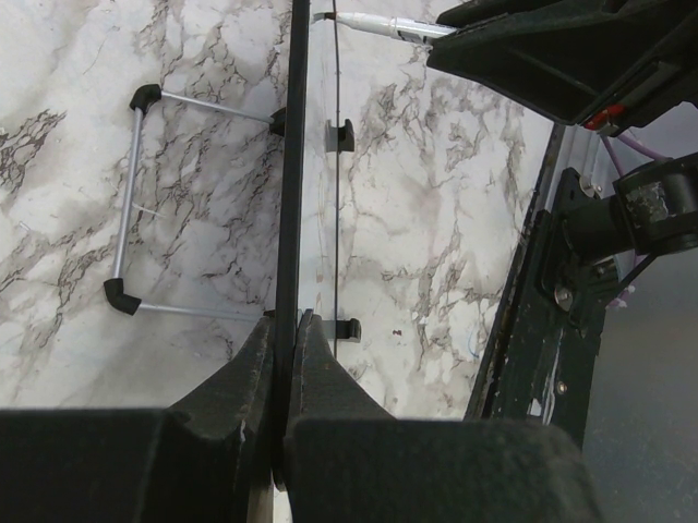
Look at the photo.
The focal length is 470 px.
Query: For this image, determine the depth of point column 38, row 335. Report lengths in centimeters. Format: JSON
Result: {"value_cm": 24}
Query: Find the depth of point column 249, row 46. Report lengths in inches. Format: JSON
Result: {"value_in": 15}
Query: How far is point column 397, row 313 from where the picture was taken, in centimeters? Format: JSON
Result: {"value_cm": 40}
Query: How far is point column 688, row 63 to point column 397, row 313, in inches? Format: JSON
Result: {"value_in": 10}
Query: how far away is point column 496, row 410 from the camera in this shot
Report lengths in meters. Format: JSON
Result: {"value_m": 0.42}
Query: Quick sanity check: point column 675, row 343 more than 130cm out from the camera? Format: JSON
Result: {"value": false}
